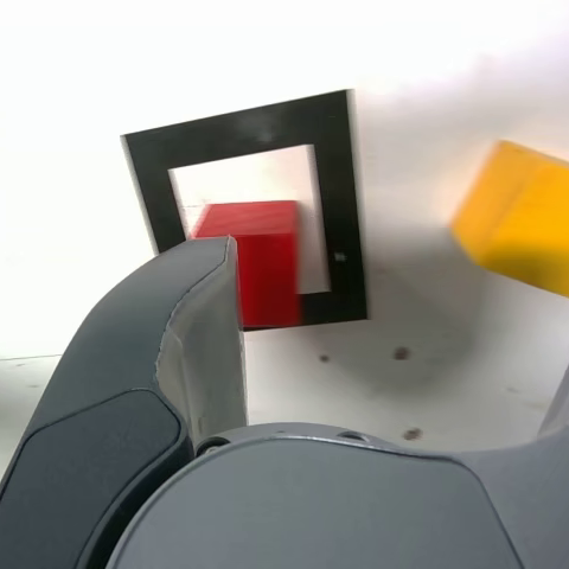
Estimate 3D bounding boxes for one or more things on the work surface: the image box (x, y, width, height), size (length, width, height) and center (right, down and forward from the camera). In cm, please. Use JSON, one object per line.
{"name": "red block", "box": [193, 202, 107, 125], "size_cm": [4.0, 3.8, 4.4], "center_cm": [-1.4, -1.2, 19.6]}

